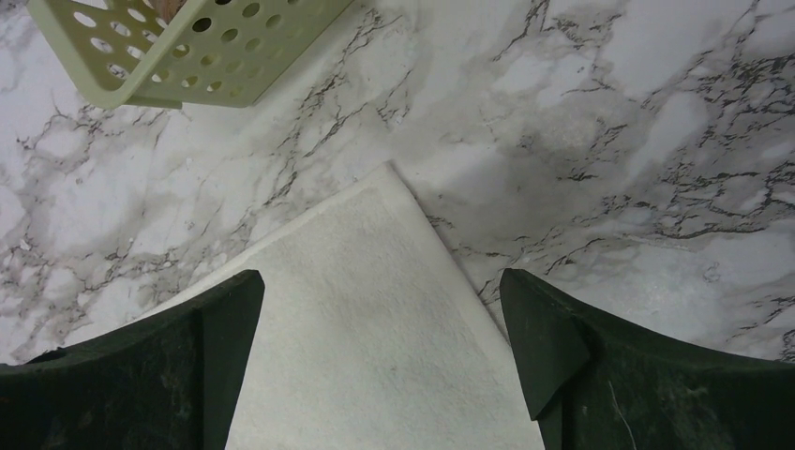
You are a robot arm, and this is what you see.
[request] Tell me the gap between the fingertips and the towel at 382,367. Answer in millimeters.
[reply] 106
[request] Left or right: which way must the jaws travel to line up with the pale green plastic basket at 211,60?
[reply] left
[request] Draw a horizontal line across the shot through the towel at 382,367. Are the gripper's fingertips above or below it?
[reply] above
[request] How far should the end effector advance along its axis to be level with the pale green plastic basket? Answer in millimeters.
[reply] 92
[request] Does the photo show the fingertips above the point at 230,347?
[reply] yes
